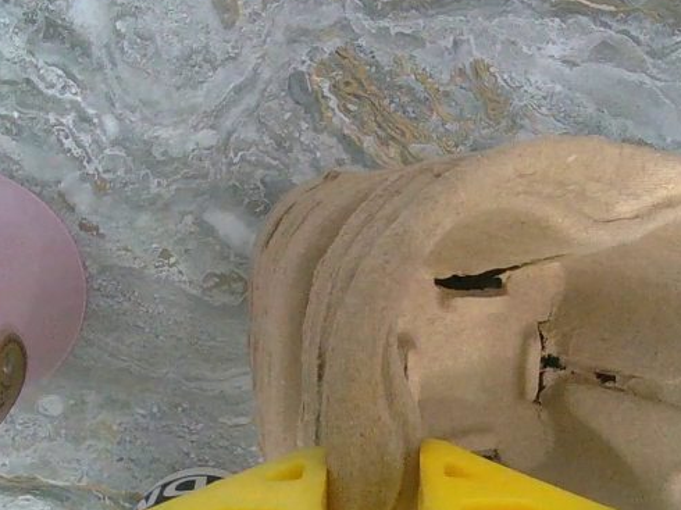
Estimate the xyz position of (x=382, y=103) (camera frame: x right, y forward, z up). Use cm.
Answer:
(2.0, 25.7, 7.1)

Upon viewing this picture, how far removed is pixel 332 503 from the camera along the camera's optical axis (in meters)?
0.08

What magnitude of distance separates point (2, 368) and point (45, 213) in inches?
3.60

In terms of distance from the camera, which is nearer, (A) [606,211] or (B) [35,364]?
(A) [606,211]

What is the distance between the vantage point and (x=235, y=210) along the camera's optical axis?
0.826ft

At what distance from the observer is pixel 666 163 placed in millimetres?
101

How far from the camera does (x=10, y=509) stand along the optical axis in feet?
0.82

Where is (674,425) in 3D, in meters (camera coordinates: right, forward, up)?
(0.080, 0.126, -0.041)

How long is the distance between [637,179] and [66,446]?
257 millimetres

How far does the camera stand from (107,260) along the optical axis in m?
0.24

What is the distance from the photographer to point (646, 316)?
0.431 ft

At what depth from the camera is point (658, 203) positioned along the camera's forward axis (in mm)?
106

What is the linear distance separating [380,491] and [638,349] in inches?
3.43

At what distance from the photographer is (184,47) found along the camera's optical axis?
241 millimetres

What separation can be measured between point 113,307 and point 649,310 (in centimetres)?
21.3

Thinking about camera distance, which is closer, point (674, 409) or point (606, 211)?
point (606, 211)

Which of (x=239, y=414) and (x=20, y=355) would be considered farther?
(x=239, y=414)
